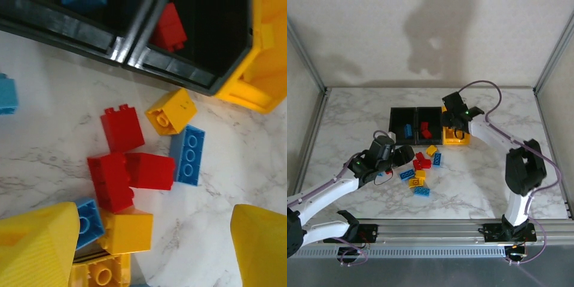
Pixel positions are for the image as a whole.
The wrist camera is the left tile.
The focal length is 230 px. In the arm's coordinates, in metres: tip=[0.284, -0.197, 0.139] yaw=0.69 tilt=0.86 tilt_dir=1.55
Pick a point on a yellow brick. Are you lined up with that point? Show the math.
Yellow brick: pixel (127, 230)
Going straight down, the gripper lands at: (63, 187)
Gap right in the image ≈ 0.044 m
Gap up in the image ≈ -0.035 m
Image right, in the arm's axes = (cos(yaw), sin(yaw)) = (cos(0.69), sin(0.69)) = (0.771, 0.637)
Image up, in the arm's axes = (-sin(yaw), cos(yaw)) = (-0.637, 0.771)
Move = gap right × image right + gap up × image up = 0.044 × (0.771, 0.637) + (-0.035) × (-0.637, 0.771) = (0.056, 0.001) m
Goal = tip + move = (0.284, -0.197) + (0.056, 0.001) = (0.340, -0.196) m
Distance to move = √(0.056² + 0.001²) = 0.056 m
Lined up (within 0.02 m)? 0.056 ≥ 0.02, so no
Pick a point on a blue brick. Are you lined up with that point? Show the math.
Blue brick: pixel (188, 154)
Going straight down, the gripper lands at: (63, 187)
Gap right in the image ≈ 0.129 m
Gap up in the image ≈ 0.032 m
Image right, in the arm's axes = (cos(yaw), sin(yaw)) = (cos(0.69), sin(0.69)) = (0.771, 0.637)
Image up, in the arm's axes = (-sin(yaw), cos(yaw)) = (-0.637, 0.771)
Move = gap right × image right + gap up × image up = 0.129 × (0.771, 0.637) + 0.032 × (-0.637, 0.771) = (0.079, 0.107) m
Goal = tip + move = (0.284, -0.197) + (0.079, 0.107) = (0.363, -0.090) m
Distance to move = √(0.079² + 0.107²) = 0.133 m
Lined up (within 0.02 m)? 0.133 ≥ 0.02, so no
